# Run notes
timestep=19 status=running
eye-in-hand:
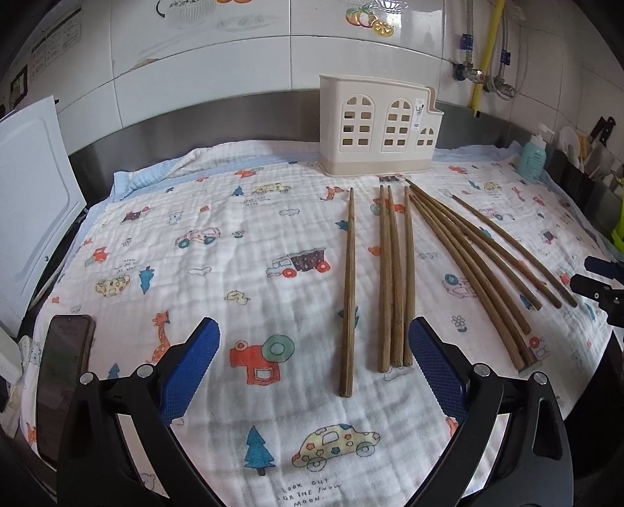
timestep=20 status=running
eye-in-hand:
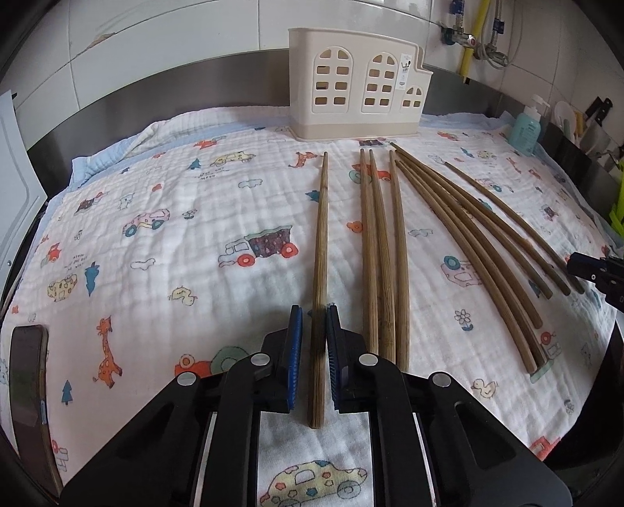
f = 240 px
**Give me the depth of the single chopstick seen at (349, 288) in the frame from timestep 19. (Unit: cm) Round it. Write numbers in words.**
Eighteen centimetres

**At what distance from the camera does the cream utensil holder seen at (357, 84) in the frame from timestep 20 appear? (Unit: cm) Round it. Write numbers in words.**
Twenty-two centimetres

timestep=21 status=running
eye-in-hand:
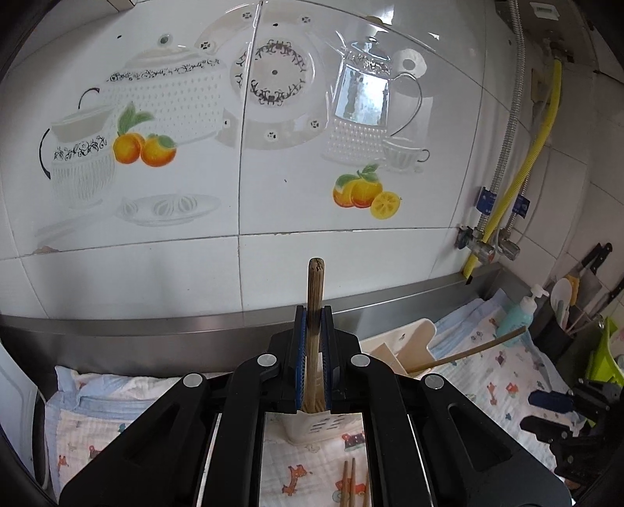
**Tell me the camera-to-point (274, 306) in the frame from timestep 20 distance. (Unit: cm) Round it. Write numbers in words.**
Thirteen centimetres

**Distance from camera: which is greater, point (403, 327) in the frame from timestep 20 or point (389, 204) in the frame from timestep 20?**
Point (389, 204) in the frame from timestep 20

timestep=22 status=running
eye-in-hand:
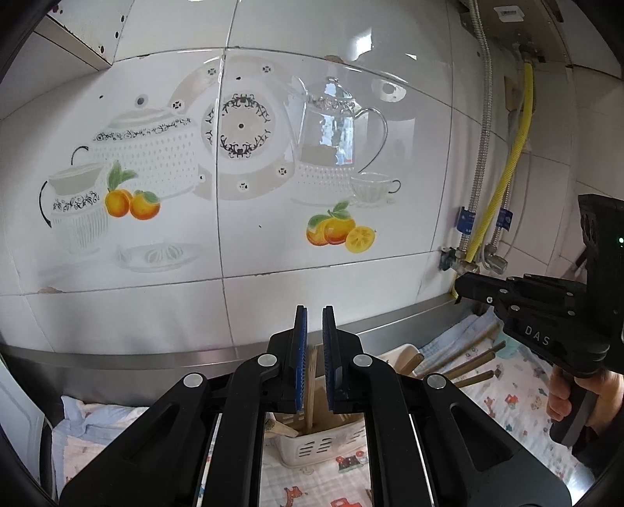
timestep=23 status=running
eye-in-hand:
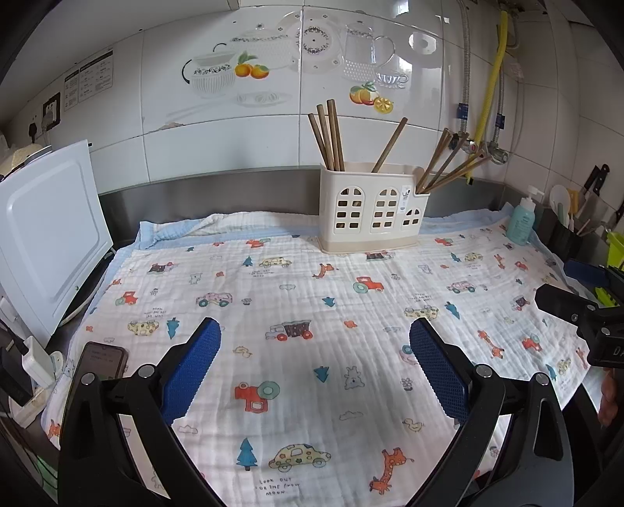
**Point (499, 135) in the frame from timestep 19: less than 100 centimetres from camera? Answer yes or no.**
Yes

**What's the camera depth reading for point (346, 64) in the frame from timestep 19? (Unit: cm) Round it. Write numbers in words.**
Thirty-four centimetres

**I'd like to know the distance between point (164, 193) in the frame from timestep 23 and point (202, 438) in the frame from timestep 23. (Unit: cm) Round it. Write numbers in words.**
Forty-five centimetres

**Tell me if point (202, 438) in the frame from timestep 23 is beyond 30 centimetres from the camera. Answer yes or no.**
No

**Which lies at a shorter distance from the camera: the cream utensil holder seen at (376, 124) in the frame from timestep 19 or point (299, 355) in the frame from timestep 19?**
Point (299, 355) in the frame from timestep 19

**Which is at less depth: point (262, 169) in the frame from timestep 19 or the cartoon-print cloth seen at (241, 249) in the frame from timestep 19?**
The cartoon-print cloth seen at (241, 249) in the frame from timestep 19

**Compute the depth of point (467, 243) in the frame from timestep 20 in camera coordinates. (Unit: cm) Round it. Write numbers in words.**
Sixteen centimetres

